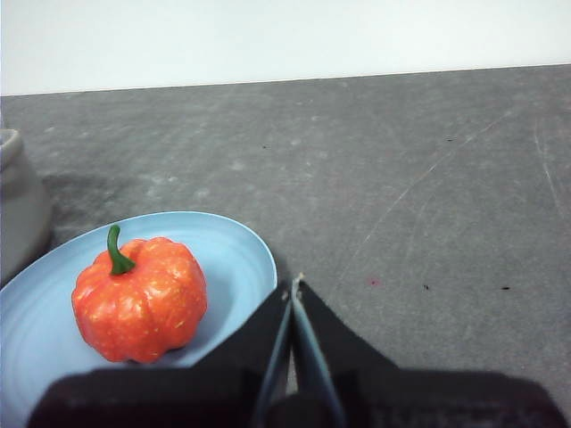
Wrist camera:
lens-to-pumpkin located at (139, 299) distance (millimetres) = 229
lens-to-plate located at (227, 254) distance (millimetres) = 328
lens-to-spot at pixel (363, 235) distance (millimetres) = 341
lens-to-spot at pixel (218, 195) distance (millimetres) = 420
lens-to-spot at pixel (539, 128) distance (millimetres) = 470
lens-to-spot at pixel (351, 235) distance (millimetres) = 343
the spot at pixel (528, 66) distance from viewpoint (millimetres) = 669
